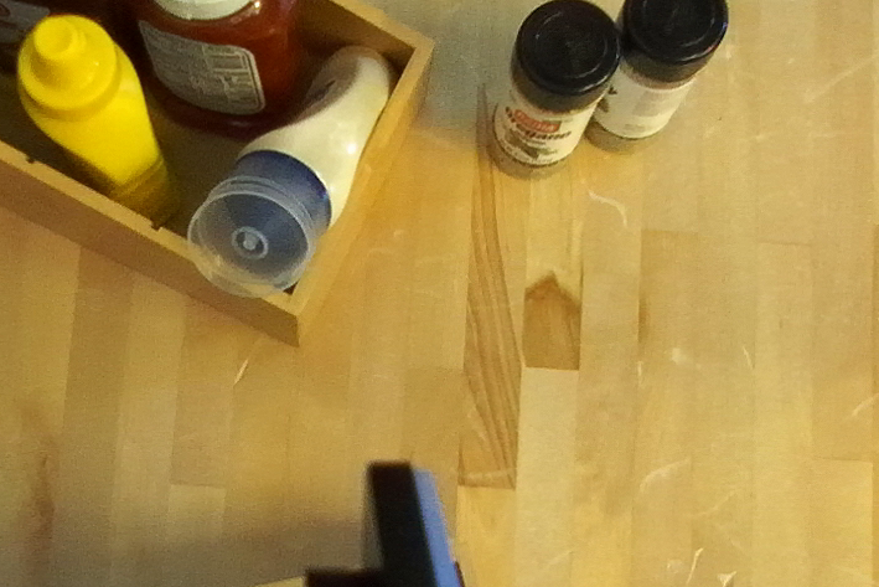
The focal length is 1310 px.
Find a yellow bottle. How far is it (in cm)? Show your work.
Pixel: (83, 98)
Endpoints: (67, 150), (141, 87)
Size in pixels = √((141 − 67)² + (150 − 87)²) = 97 px
Physical size ≈ 4.0 cm
Depth = focal length × physical size ÷ size in pixels = 1310 × 4.0 ÷ 97 = 54.0 cm
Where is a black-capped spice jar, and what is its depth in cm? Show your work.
Pixel: (563, 57)
Endpoints: (510, 68), (599, 99)
Size in pixels = √((599 − 510)² + (99 − 68)²) = 94 px
Physical size ≈ 4.0 cm
Depth = focal length × physical size ÷ size in pixels = 1310 × 4.0 ÷ 94 = 55.7 cm
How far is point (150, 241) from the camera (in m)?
0.584
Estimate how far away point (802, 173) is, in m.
0.650
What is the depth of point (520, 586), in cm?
62.4
